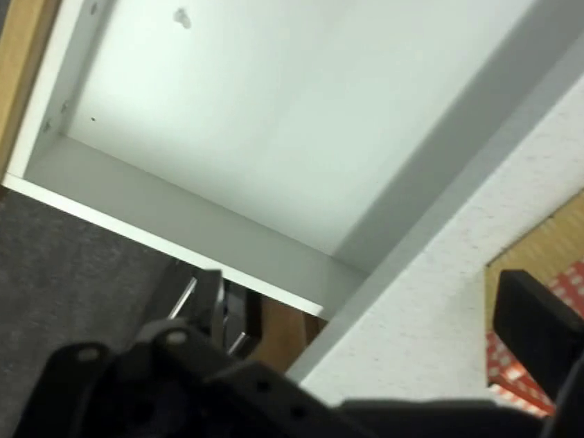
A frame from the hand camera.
(1) Is it the case that the counter at (547,174) lies farther from the camera than the drawer at (284,111)? (yes/no)
Solution: no
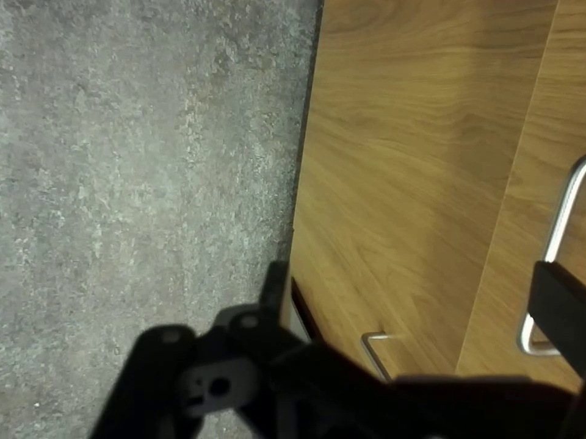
(2) Is it the case that pixel (547,280) lies farther from the camera than pixel (509,91)? (yes/no)
Solution: no
